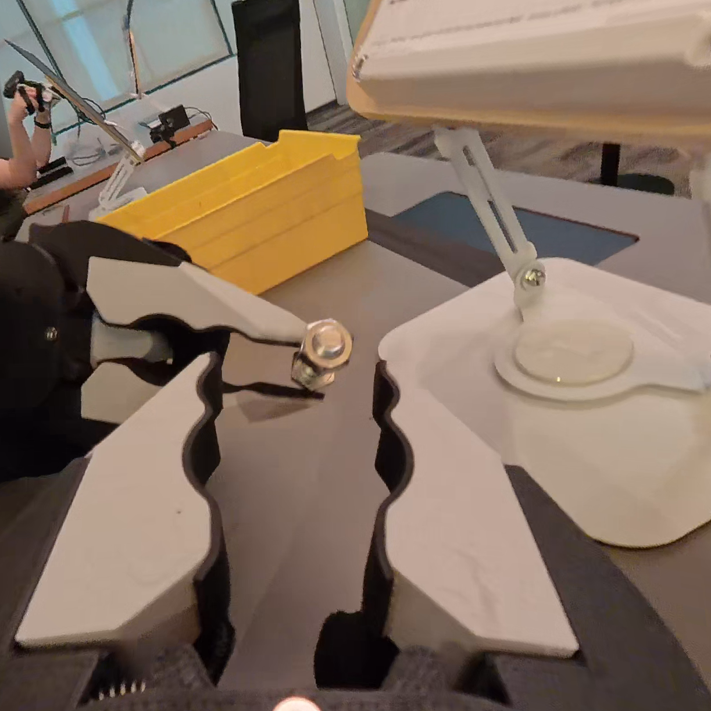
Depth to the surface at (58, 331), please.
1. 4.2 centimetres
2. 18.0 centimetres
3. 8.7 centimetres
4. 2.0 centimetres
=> 2
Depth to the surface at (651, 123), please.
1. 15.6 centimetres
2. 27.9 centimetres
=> 1
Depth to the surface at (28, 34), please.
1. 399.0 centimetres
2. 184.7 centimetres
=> 1
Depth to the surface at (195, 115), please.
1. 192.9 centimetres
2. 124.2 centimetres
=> 1
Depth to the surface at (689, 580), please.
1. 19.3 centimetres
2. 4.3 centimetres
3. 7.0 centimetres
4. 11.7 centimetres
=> 1
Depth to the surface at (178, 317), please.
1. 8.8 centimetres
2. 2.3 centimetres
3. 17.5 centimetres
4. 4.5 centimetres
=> 3
